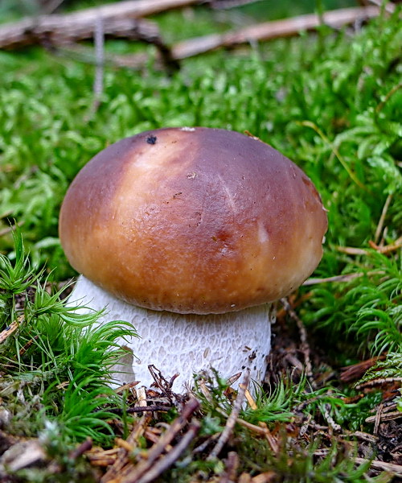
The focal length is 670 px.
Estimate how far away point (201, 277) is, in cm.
19.4
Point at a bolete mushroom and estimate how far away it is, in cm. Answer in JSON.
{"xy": [192, 245], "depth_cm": 19.4}
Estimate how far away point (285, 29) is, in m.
0.434
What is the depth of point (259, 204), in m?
0.200
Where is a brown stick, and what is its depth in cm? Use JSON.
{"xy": [272, 30], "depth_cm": 44.2}
